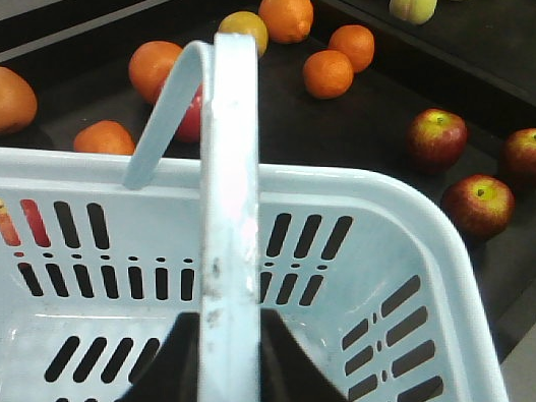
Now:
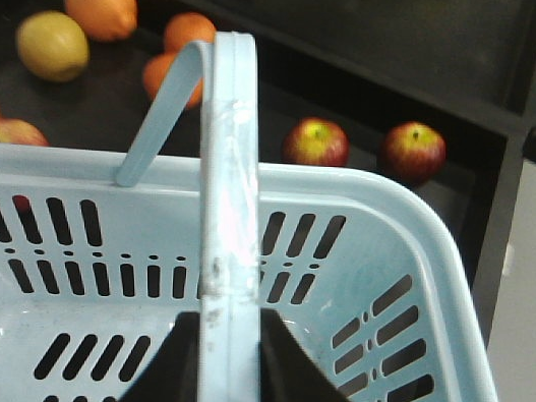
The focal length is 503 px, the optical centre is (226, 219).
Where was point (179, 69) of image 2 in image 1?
moved
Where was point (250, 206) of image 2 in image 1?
moved
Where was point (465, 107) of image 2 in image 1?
out of view
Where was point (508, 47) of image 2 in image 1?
out of view
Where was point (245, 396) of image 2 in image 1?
moved
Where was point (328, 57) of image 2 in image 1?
[471, 70]
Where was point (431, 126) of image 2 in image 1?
out of view
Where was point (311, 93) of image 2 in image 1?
[451, 102]
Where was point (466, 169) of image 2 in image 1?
out of view
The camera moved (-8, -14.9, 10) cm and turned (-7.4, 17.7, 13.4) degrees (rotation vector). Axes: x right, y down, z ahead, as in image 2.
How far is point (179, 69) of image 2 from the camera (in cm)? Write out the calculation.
Same point in image 1: it moved, so can't triangulate
Depth ~ 16.4 cm
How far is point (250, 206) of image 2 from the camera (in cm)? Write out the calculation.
Same point in image 1: it moved, so can't triangulate
Depth ~ 11.2 cm
